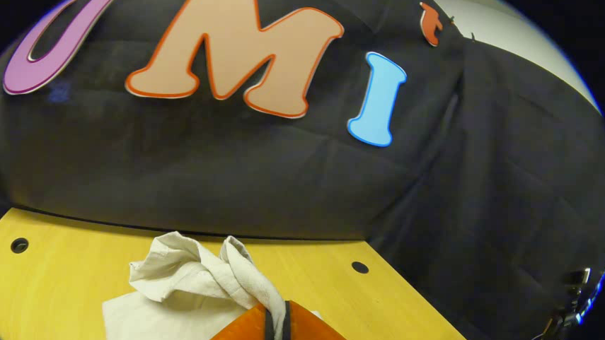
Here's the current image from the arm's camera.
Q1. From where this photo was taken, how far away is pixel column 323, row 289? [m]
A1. The camera is 0.412 meters from pixel column 323, row 289.

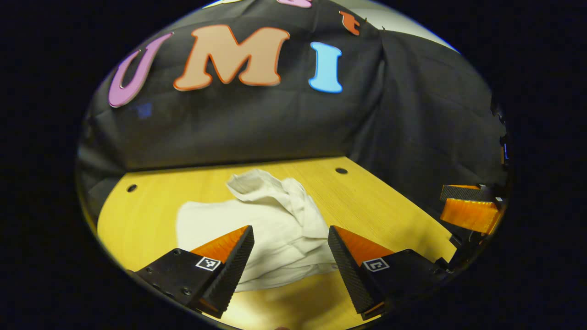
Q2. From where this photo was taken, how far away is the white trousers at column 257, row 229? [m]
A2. The camera is 0.241 meters from the white trousers at column 257, row 229.

